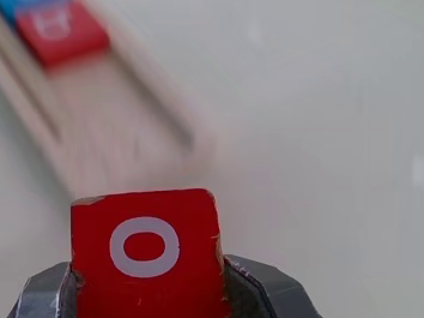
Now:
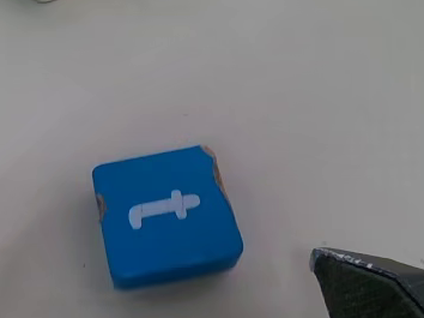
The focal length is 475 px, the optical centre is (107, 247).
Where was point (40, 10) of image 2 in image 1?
hidden
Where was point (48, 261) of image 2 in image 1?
out of view
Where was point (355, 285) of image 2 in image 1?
on the gripper
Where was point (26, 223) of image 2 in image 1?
out of view
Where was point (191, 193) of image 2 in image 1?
moved
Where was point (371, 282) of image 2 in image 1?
on the gripper
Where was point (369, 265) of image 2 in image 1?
on the gripper
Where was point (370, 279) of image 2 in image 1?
on the gripper
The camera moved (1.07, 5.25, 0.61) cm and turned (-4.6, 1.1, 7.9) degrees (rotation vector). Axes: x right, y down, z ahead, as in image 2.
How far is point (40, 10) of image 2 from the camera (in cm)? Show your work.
Same point in image 1: hidden, so can't triangulate
Estimated depth ≈ 15.1 cm
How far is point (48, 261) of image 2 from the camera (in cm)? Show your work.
Same point in image 1: out of view, so can't triangulate
Estimated depth ≈ 11.5 cm
